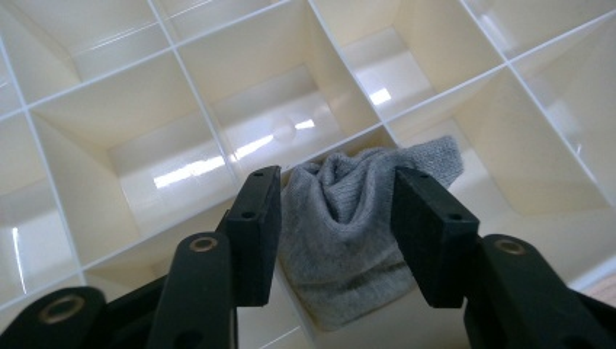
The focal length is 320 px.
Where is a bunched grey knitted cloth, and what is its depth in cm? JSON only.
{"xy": [342, 240], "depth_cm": 9.6}
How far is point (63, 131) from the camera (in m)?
0.127
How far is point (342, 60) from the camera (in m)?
0.121
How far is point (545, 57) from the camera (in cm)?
14.2
